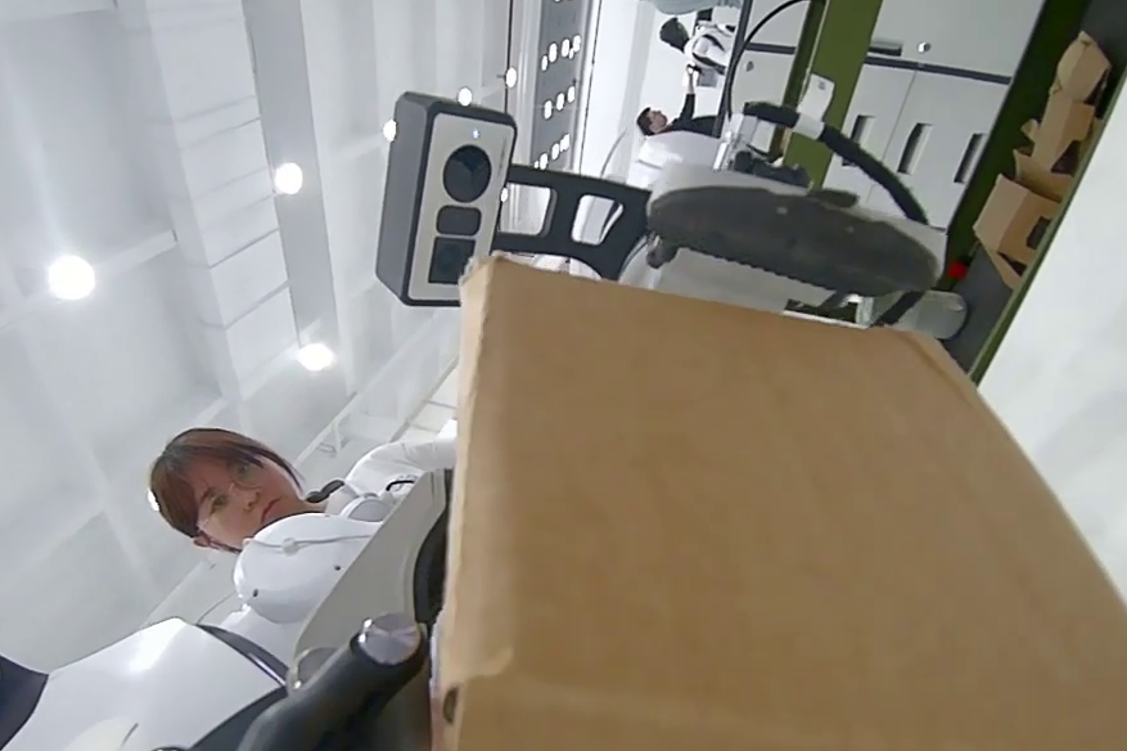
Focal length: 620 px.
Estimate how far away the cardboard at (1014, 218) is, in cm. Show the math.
True span: about 7.5 cm
Endpoints: (998, 255), (1028, 189)
Span in pixels = sqrt((1028 - 998)^2 + (255 - 189)^2) = 72 px
Distance from the camera = focal length * true span / span in pixels = 620 * 7.5 / 72 = 64.6 cm
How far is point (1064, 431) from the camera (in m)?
0.36
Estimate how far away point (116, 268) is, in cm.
378.7
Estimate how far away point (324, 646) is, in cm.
8.9
